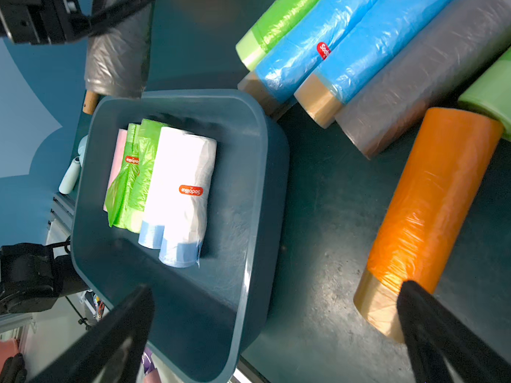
- Straight-line distance, the pink roll at (118,155) to the orange roll at (458,138)?
- 43.2 centimetres
- What would a ruler say the orange roll at (458,138) is, lengthwise?
- 14.4 centimetres
